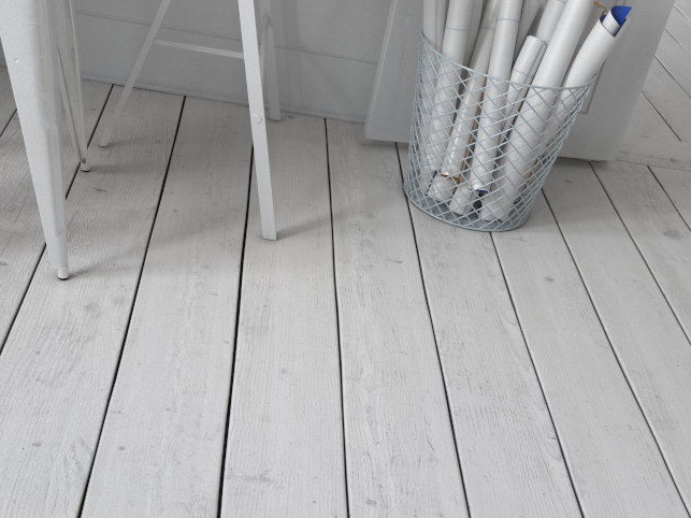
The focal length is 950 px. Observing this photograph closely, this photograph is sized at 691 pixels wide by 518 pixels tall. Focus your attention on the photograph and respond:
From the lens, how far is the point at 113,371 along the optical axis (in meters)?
1.44

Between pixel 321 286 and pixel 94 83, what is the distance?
0.92 metres

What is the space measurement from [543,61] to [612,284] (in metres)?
0.48

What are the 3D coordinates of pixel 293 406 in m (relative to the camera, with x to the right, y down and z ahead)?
(-0.08, 0.22, 1.44)

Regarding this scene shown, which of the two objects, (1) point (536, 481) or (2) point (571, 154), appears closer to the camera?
(1) point (536, 481)

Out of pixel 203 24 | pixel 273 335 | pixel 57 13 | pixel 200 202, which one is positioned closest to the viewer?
pixel 273 335

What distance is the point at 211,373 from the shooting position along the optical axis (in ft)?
4.84

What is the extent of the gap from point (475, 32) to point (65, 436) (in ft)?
3.93

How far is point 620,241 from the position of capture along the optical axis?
6.97ft

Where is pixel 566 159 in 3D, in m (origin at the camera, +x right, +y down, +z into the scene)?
(0.57, -0.26, 2.46)

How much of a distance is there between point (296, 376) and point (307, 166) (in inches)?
29.7

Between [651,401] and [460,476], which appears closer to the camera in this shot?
[460,476]

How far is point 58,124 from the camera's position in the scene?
4.96 feet

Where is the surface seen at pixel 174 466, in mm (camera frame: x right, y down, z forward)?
(-233, 284, 1295)

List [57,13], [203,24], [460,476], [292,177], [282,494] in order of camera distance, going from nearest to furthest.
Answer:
[282,494], [460,476], [57,13], [292,177], [203,24]

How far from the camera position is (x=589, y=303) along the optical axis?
1.87 m

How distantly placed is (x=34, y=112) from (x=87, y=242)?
32 cm

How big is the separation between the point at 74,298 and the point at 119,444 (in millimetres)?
351

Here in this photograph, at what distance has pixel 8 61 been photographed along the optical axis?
4.71 ft

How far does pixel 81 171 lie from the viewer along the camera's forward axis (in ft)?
6.35

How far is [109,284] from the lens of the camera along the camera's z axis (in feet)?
5.33

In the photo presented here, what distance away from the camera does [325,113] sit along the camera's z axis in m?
2.39

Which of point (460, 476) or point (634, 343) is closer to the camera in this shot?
point (460, 476)
